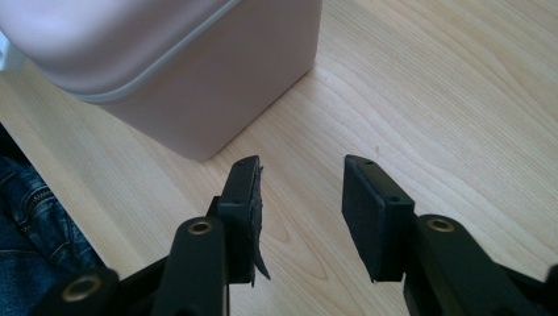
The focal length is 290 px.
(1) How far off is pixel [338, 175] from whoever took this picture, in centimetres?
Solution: 23.0 cm
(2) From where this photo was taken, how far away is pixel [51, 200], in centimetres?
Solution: 26.6 cm
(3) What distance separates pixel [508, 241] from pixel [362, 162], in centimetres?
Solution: 19.1 cm
